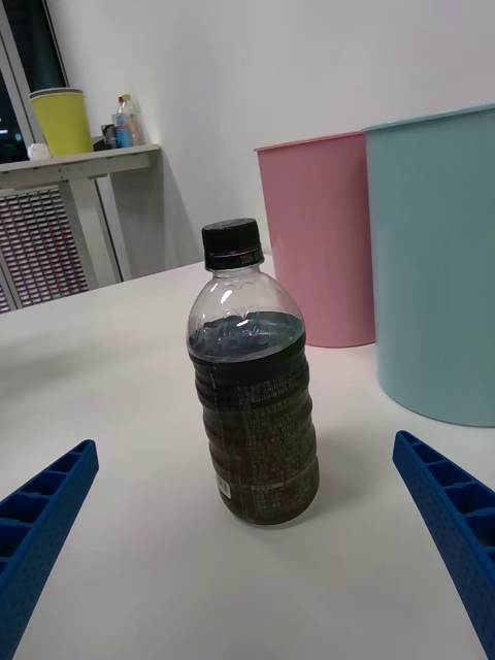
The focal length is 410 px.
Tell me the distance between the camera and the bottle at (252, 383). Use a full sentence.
Relative to the camera, the bottle at (252, 383) sits at a depth of 21.2 cm.

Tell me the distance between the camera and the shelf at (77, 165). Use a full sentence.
Relative to the camera, the shelf at (77, 165) sits at a depth of 141.9 cm.

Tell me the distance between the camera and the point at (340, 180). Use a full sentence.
Relative to the camera, the point at (340, 180) sits at a depth of 38.5 cm.

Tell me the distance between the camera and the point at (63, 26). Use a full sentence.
Relative to the camera, the point at (63, 26) sits at a depth of 255.3 cm.

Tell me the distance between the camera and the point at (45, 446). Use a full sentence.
Relative to the camera, the point at (45, 446) sits at a depth of 36.9 cm.

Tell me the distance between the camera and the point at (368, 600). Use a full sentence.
Relative to the camera, the point at (368, 600) sits at a depth of 20.3 cm.

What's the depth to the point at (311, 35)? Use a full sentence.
The point at (311, 35) lies at roughly 63.0 cm from the camera.

